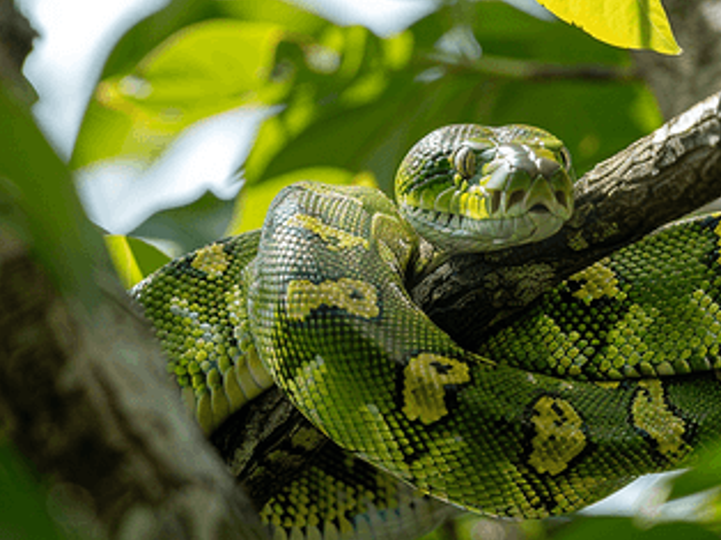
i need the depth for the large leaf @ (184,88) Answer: 0.342 metres
